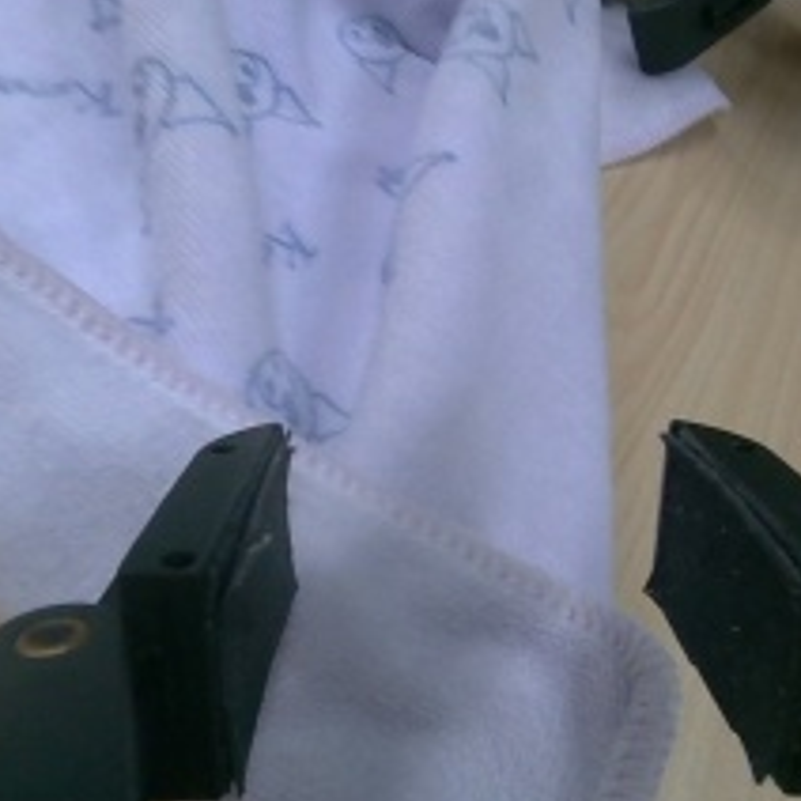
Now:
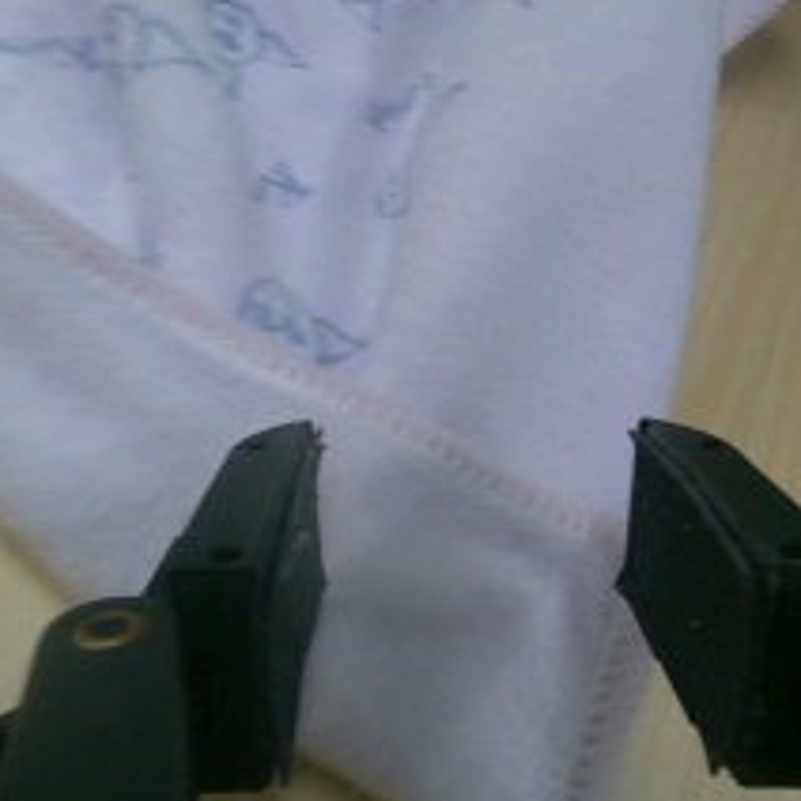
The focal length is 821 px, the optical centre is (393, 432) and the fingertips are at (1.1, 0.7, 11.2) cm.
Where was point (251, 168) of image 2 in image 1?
[262, 229]
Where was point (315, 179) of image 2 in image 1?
[322, 241]
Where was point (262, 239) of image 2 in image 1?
[270, 306]
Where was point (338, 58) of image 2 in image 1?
[351, 118]
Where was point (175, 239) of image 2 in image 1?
[188, 305]
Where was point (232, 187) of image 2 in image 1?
[248, 253]
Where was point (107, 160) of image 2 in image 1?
[118, 210]
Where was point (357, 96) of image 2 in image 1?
[369, 159]
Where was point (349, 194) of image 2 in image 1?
[358, 261]
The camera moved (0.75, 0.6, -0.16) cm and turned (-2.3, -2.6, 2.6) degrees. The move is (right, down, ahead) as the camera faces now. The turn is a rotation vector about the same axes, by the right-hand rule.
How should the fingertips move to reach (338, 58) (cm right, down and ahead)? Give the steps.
In image 1: (351, 118)
Lens distortion: small
Corrected for the turn = (351, 118) rotated by (2.3, 2.6, -2.6) degrees = (373, 82)
Shift in x = 373 - 338 = 35 px
Pixels from centre = 373 - 393 = -20 px
Depth = (focal length × move right - pixels from centre × move ahead) / shift = (821 × 0.75 - (-20) × (-0.16)) / 35 = (615.75 - 3.2) / 35 = 612.55 / 35 = 17.5 cm
Right of the camera = (x - centre x) × depth / focal length = (338 - 393) × 17.5 / 821 = -1.2 cm
Down from the camera = (y - centre y) × depth / focal length = (58 - 432) × 17.5 / 821 = -8.0 cm
Offset = (right, down, depth) - fingertips = (-1.2, -8.0, 17.5) - (1.1, 0.7, 11.2) = (-2.3, -8.7, 6.3) cm
Would closing now pinch that exact spot? no
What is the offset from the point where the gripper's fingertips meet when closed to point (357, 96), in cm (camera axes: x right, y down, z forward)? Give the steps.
In image 1: (369, 159)
Lens distortion: small
Corrected for the turn = (369, 159) rotated by (2.3, 2.6, -2.6) degrees = (393, 123)
Shift in x = 393 - 357 = 36 px
Pixels from centre = 393 - 393 = 0 px
Depth = (focal length × move right - pixels from centre × move ahead) / shift = (821 × 0.75 - 0 × (-0.16)) / 36 = (615.75 - 0) / 36 = 615.75 / 36 = 17.1 cm
Right of the camera = (x - centre x) × depth / focal length = (357 - 393) × 17.1 / 821 = -0.7 cm
Down from the camera = (y - centre y) × depth / focal length = (96 - 432) × 17.1 / 821 = -7.0 cm
Offset = (right, down, depth) - fingertips = (-0.7, -7.0, 17.1) - (1.1, 0.7, 11.2) = (-1.8, -7.7, 5.9) cm
Would closing now pinch that exact spot? no
